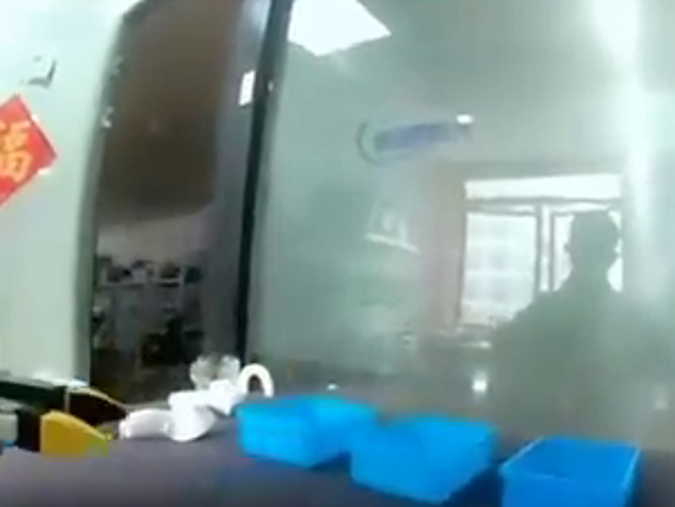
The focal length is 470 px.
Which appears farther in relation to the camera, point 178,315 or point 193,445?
point 178,315

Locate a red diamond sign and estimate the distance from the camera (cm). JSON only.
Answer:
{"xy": [5, 151], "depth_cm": 143.1}

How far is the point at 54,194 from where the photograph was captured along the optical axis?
1.58 meters

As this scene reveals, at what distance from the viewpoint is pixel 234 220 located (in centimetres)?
109.0

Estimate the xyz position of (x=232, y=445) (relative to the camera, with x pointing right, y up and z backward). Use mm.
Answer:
(-142, -248, -578)

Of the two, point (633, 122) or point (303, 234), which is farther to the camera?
point (303, 234)

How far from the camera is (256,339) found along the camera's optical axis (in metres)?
1.08

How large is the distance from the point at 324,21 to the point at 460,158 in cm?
54.3

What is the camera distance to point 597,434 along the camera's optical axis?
0.62 metres

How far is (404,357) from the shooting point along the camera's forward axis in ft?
2.78

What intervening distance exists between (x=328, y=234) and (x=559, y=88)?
0.54 metres

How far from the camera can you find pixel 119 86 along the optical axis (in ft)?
5.73

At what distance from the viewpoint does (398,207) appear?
895 millimetres

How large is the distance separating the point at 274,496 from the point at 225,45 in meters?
1.31

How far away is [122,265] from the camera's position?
155.5 centimetres

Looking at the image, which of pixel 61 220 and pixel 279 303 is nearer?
pixel 279 303

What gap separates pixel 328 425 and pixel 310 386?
441 mm

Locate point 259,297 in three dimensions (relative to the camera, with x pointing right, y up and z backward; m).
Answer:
(-0.182, -0.098, -1.087)
